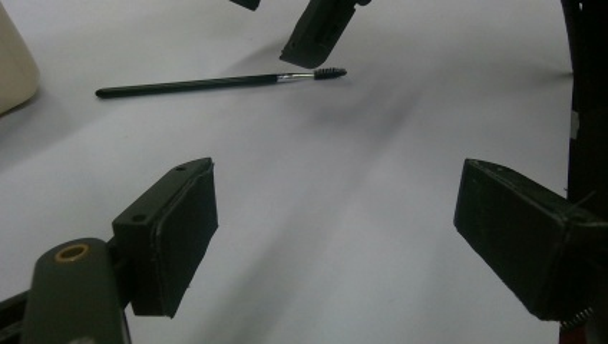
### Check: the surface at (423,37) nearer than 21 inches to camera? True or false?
True

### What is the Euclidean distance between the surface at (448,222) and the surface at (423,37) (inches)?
8.3 inches

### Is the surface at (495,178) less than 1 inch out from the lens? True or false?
False

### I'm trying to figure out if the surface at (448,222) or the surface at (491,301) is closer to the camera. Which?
The surface at (491,301)

